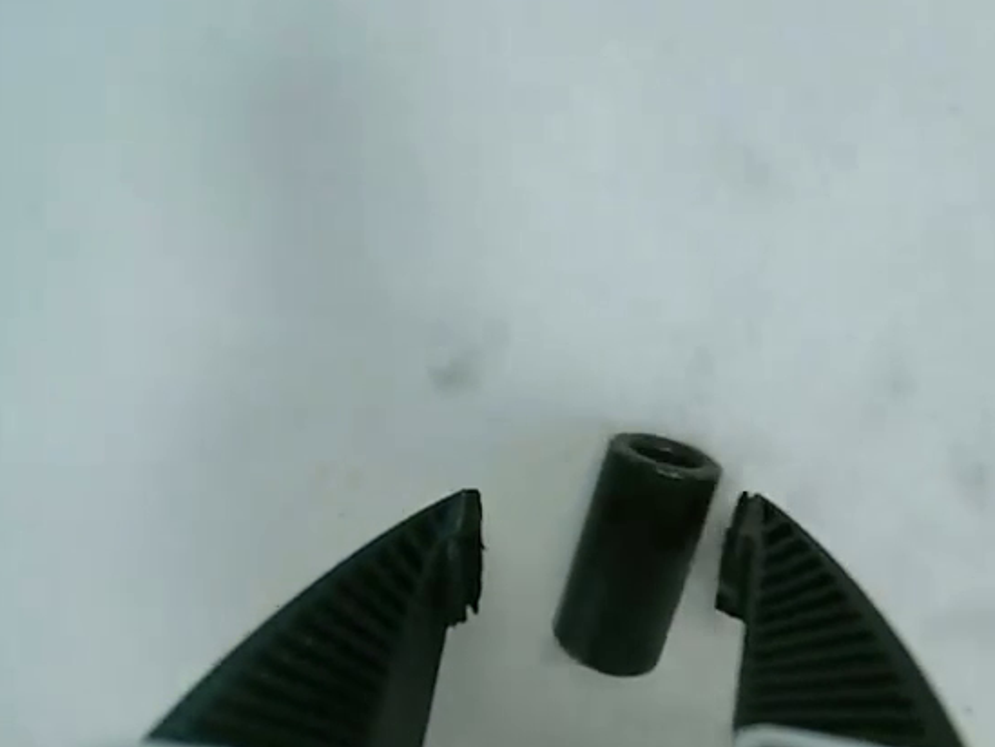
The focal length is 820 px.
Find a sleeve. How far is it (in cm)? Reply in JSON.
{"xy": [637, 550], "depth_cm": 13.6}
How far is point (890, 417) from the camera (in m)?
0.126
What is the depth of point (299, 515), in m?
0.184
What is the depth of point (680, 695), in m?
0.149
